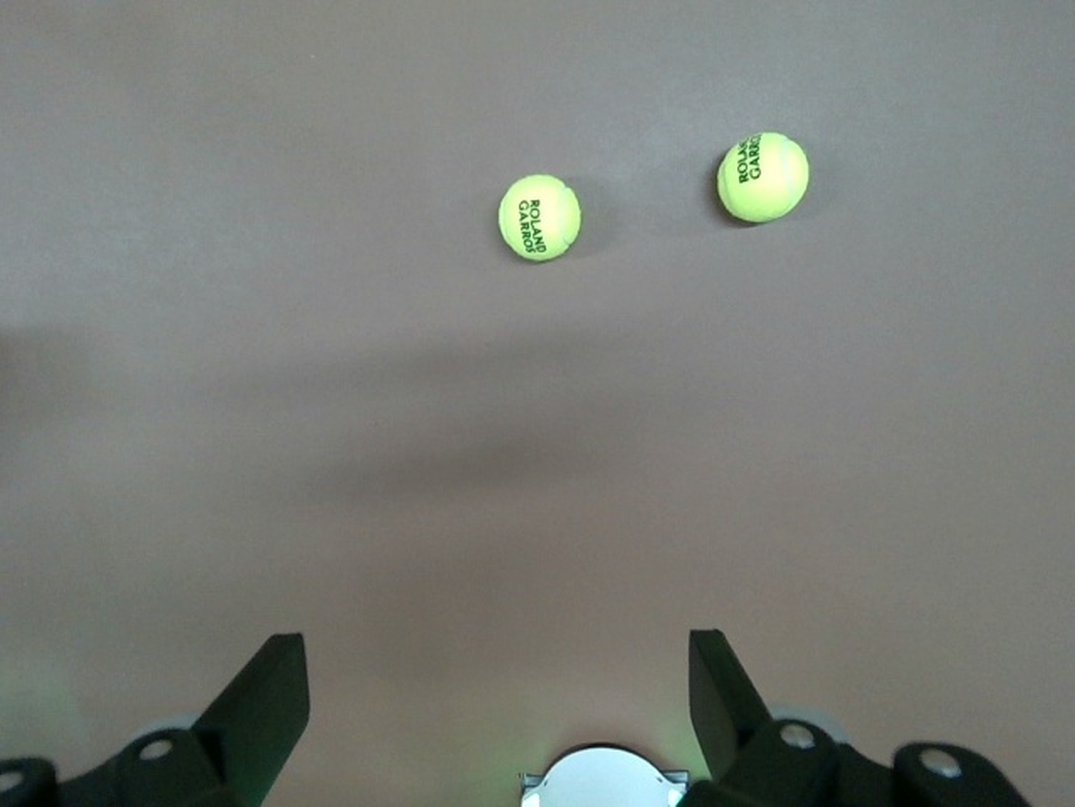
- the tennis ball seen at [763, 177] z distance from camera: 48.9 cm.
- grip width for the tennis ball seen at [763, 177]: 6.7 cm.
